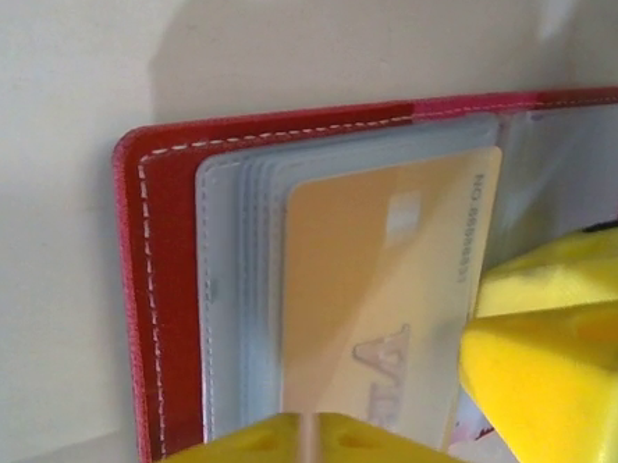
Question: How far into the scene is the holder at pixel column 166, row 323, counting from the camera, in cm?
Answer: Approximately 8.6 cm.

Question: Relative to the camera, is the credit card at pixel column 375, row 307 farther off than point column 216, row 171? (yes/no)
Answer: Yes.

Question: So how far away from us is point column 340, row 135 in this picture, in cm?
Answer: Approximately 9.5 cm.

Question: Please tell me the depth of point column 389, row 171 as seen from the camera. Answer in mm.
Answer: Approximately 96 mm.

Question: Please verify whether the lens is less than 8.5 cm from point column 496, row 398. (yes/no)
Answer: No.

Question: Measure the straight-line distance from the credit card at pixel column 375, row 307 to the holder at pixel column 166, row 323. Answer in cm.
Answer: Approximately 4.0 cm.

